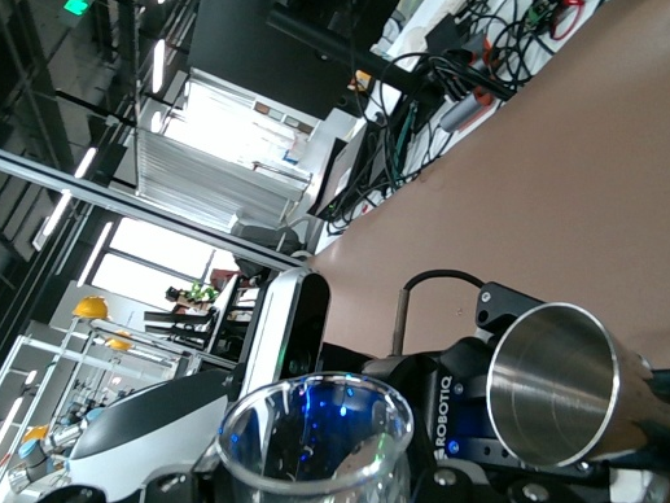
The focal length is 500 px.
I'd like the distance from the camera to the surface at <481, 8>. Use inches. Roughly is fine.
33 inches
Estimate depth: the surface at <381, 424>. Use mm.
145 millimeters
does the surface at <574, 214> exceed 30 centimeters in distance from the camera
Yes
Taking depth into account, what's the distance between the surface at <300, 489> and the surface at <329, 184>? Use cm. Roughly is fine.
120 centimeters
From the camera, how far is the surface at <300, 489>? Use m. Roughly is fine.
0.11 meters
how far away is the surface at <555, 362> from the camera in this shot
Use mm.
196 millimeters
